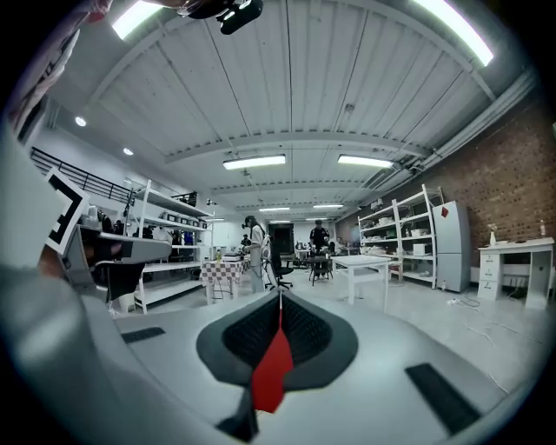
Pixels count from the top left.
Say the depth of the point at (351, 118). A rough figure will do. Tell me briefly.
1.7 m, roughly.
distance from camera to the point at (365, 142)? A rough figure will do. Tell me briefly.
It's about 2.0 m away.
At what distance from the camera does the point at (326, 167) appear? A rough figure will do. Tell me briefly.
Looks like 3.3 m.
